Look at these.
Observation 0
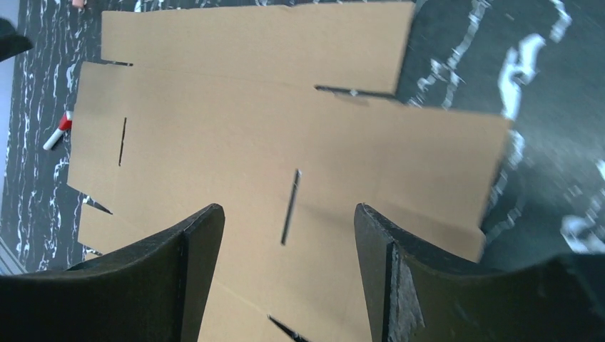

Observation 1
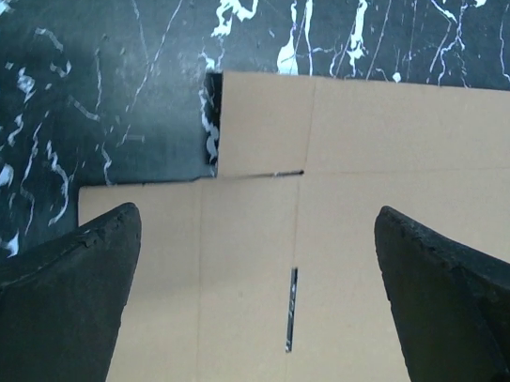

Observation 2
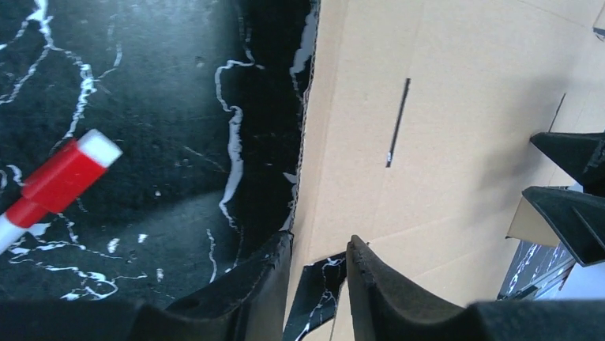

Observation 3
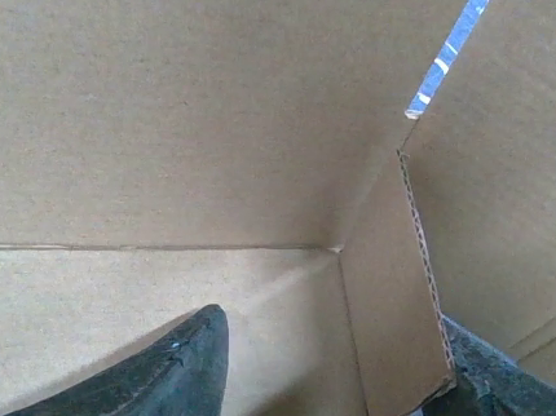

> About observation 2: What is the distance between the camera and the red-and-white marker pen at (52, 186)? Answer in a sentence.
Looking through the camera, the red-and-white marker pen at (52, 186) is about 11.7 centimetres away.
